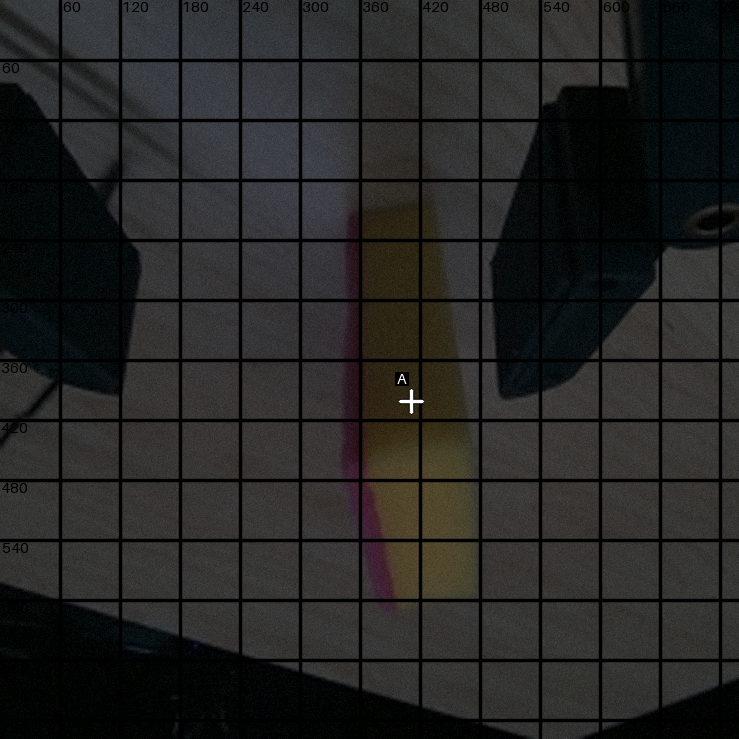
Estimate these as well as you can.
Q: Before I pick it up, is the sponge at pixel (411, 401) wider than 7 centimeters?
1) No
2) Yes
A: 1
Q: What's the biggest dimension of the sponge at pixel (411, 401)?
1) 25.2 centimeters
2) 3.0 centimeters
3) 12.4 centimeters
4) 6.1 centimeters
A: 3
